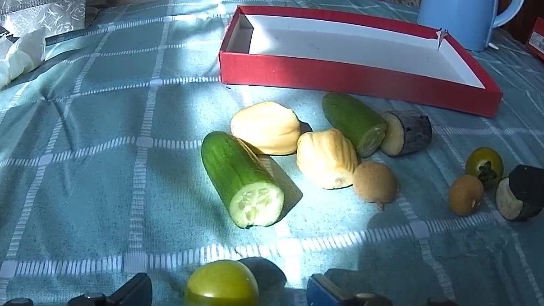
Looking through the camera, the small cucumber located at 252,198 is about 193 millimetres away.
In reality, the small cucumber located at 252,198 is 32 millimetres wide.
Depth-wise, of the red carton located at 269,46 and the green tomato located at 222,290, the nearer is the green tomato.
